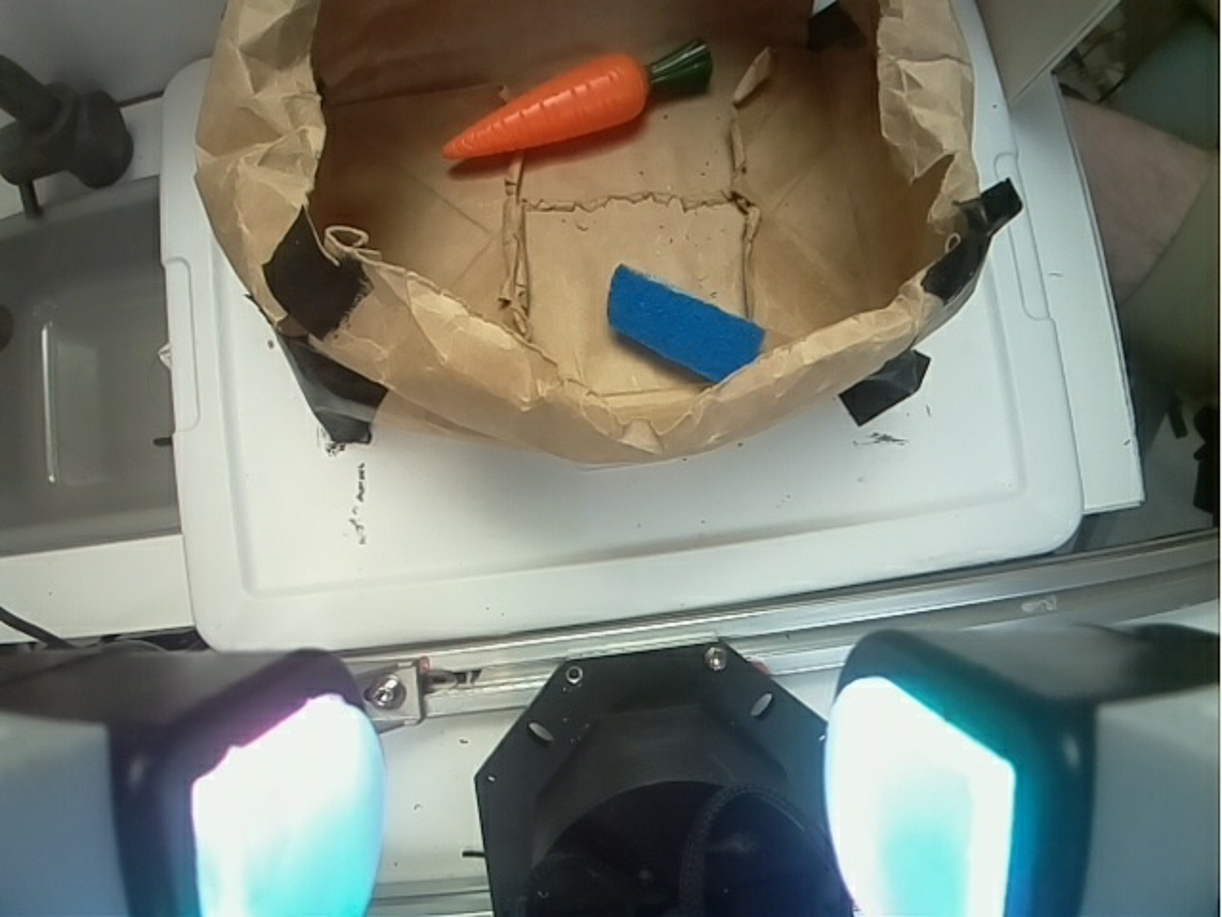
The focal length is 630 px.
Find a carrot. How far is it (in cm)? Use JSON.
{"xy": [564, 106], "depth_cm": 27.5}
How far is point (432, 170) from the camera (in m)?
0.292
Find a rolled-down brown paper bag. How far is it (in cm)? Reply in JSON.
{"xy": [461, 363], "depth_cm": 16.6}
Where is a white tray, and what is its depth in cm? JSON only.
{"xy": [631, 545], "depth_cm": 28.2}
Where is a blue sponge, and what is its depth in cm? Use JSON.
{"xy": [684, 321], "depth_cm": 26.9}
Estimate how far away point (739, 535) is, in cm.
28.1
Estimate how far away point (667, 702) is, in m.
0.263
